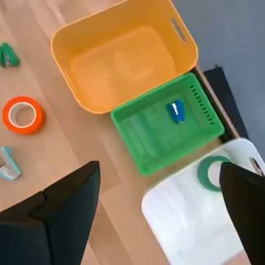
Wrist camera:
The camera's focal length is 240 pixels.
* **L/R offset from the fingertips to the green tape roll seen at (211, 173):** Right 10.9 cm.
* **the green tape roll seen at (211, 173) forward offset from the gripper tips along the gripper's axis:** 25.7 cm.
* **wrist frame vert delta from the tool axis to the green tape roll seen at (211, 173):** Down 15.2 cm.
